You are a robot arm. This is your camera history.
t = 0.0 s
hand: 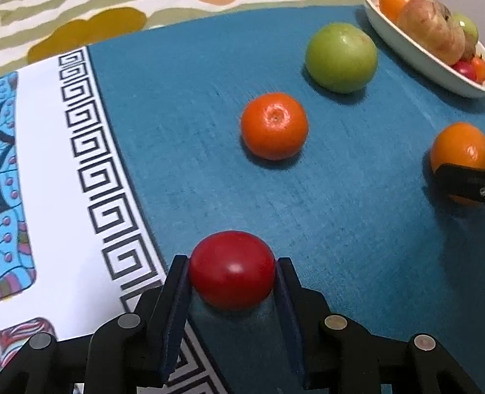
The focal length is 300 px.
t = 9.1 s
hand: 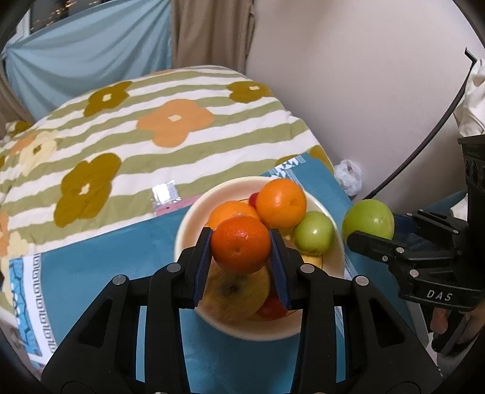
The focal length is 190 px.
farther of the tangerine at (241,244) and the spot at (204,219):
The spot at (204,219)
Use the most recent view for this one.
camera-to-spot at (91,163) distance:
18.2 in
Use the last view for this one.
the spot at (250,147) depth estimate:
23.1 in
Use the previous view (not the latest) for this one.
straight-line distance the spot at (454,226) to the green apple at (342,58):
5.4 in
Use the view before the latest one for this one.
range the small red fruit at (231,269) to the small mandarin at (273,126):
3.1 in
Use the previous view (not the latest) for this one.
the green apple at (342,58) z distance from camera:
6.9 in
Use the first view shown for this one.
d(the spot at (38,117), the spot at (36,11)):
25.4 in
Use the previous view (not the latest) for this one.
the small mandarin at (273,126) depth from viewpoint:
5.9 in
